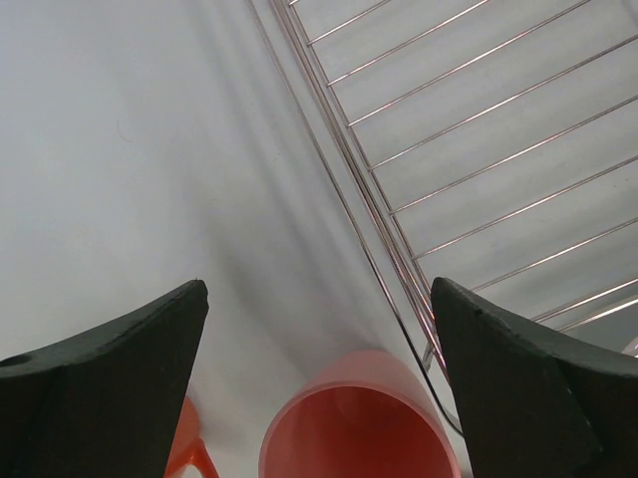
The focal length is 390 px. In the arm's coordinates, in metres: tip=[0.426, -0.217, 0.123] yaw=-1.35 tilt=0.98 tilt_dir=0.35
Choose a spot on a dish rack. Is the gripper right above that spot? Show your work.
Dish rack: at (479, 119)
Where the gripper would land: (351, 283)
Gap right in the picture ≈ 0.082 m
Gap up in the picture ≈ 0.100 m
Picture right, in the arm's axes = (cos(yaw), sin(yaw)) = (cos(-1.35), sin(-1.35)) = (0.219, -0.976)
Picture up, in the arm's axes = (-sin(yaw), cos(yaw)) = (0.976, 0.219)
Move = gap right * picture right + gap up * picture up = 0.082 * (0.219, -0.976) + 0.100 * (0.976, 0.219) = (0.116, -0.058) m
Target = tip + move = (0.426, -0.217) + (0.116, -0.058) = (0.542, -0.275) m
Distance to move = sqrt(0.116^2 + (-0.058)^2) = 0.130 m
Lined up (within 0.02 m)? 0.130 >= 0.02, so no
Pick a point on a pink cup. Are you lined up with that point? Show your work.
Pink cup: at (364, 420)
Where the gripper would land: (351, 283)
Gap right in the picture ≈ 0.006 m
Gap up in the picture ≈ -0.087 m
Picture right, in the arm's axes = (cos(yaw), sin(yaw)) = (cos(-1.35), sin(-1.35)) = (0.219, -0.976)
Picture up, in the arm's axes = (-sin(yaw), cos(yaw)) = (0.976, 0.219)
Move = gap right * picture right + gap up * picture up = 0.006 * (0.219, -0.976) + (-0.087) * (0.976, 0.219) = (-0.084, -0.025) m
Target = tip + move = (0.426, -0.217) + (-0.084, -0.025) = (0.342, -0.242) m
Distance to move = sqrt((-0.084)^2 + (-0.025)^2) = 0.088 m
Lined up (within 0.02 m)? 0.088 >= 0.02, so no
